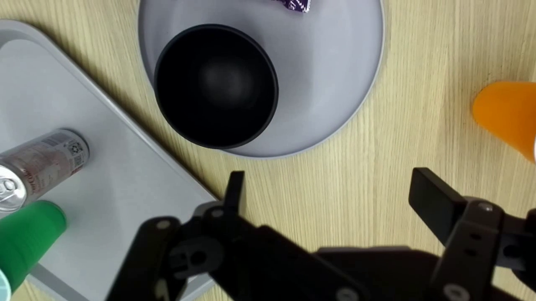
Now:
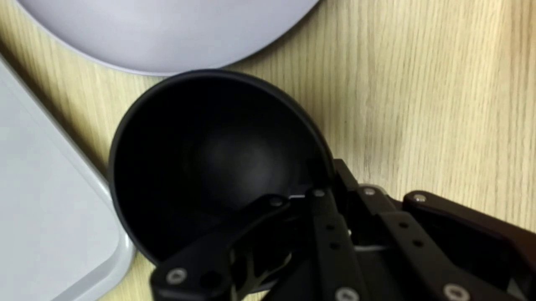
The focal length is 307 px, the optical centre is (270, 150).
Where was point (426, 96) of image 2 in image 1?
[396, 163]
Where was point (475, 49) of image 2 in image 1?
[420, 141]
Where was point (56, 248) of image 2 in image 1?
hidden
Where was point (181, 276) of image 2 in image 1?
on the gripper
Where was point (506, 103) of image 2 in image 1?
[436, 164]
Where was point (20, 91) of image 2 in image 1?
[174, 175]
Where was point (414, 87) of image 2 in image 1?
[390, 159]
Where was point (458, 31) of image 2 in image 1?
[411, 133]
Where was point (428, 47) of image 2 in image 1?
[397, 141]
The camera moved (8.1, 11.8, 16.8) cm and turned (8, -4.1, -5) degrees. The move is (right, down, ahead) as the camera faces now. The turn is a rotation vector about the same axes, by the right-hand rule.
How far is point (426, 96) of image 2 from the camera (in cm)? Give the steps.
Match in image 1: (396, 163)
Lens distortion: small
Without the rotation = (396, 163) rotated by (-8, 4.1, 5) degrees = (422, 220)
Parallax in y = 220 - 96 = 124 px
Pixels from centre = 220 - 150 = 70 px
Depth = (focal length · move down - pixels from centre · move ahead) / parallax = (307 · 11.8 - 70 · 16.8) / 124 = (3622.6 - 1176) / 124 = 2446.6 / 124 = 19.7 cm
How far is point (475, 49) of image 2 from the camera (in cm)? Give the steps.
Match in image 1: (420, 141)
Lens distortion: small
Without the rotation = (420, 141) rotated by (-8, 4.1, 5) degrees = (448, 199)
Parallax in y = 199 - 49 = 150 px
Pixels from centre = 199 - 150 = 49 px
Depth = (focal length · move down - pixels from centre · move ahead) / parallax = (307 · 11.8 - 49 · 16.8) / 150 = (3622.6 - 823.2) / 150 = 2799.4 / 150 = 18.7 cm
